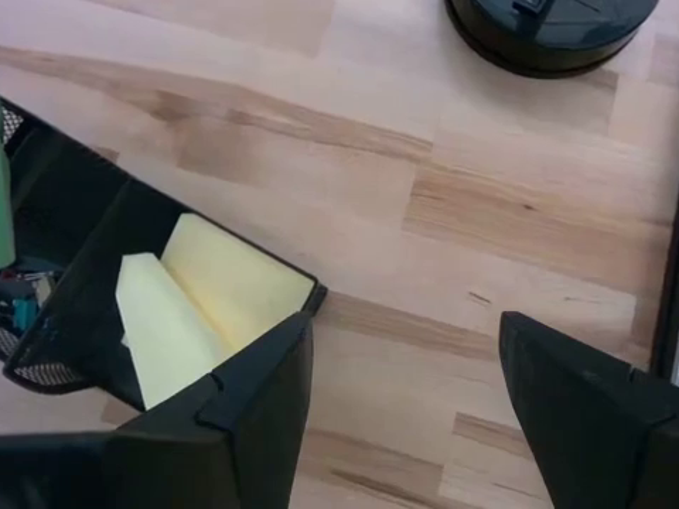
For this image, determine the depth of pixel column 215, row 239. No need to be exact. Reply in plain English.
Its depth is about 24cm.
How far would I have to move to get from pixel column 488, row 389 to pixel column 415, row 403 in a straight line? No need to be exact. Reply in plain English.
Estimated: 4cm.
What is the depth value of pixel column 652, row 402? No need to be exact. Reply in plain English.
Somewhere near 6cm.
